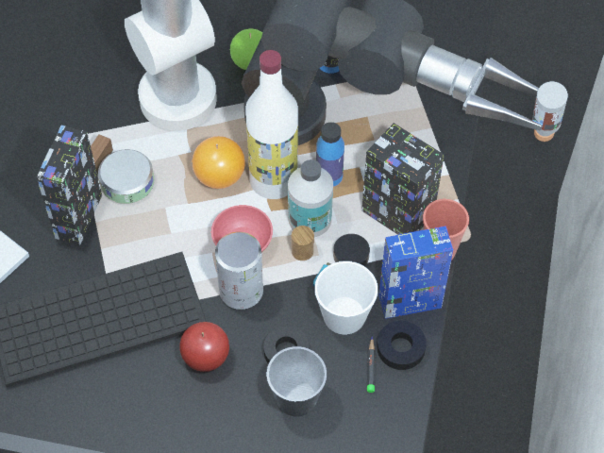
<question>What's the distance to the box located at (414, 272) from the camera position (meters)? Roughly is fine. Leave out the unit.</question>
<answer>1.8</answer>
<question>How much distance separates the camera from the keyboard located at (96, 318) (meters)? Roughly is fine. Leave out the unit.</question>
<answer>1.9</answer>
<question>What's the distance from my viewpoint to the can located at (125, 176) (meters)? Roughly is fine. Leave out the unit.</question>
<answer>2.0</answer>
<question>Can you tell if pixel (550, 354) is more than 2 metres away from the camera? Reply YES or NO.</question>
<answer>YES</answer>
